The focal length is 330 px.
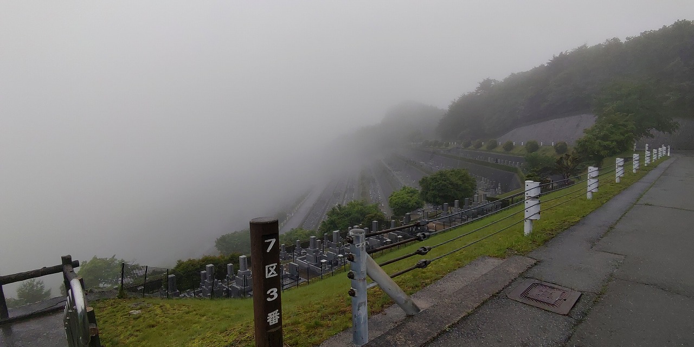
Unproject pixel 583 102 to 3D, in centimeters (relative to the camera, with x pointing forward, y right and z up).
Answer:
(5928, 4303, 1299)

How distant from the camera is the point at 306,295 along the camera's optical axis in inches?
310

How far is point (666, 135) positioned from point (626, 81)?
8381 mm

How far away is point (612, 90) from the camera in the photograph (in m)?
35.2

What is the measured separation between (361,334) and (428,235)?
51.7 inches

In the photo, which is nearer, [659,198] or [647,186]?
[659,198]

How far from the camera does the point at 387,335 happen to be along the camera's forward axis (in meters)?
2.86

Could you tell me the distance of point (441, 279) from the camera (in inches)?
167

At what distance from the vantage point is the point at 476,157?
55.4 meters

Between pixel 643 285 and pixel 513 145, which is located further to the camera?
pixel 513 145

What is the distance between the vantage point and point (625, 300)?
11.3ft

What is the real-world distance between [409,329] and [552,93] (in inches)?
2927

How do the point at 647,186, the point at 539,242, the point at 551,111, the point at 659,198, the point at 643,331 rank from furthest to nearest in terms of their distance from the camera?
the point at 551,111, the point at 647,186, the point at 659,198, the point at 539,242, the point at 643,331

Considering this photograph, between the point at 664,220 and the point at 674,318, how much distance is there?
17.3 feet

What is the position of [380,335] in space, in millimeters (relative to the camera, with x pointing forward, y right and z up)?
(2891, 301, -1438)

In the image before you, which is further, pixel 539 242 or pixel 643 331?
pixel 539 242

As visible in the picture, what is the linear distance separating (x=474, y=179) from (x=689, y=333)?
3407 cm

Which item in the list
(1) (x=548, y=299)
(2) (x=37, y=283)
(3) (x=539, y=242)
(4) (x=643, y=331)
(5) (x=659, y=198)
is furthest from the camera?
(2) (x=37, y=283)

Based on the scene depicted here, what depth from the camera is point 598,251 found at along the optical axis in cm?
512

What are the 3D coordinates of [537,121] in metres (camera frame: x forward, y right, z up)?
(68.50, 40.13, 10.90)

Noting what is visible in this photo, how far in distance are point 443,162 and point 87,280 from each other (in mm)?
56765

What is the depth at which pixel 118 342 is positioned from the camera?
603 cm

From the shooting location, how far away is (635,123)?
30.2 metres
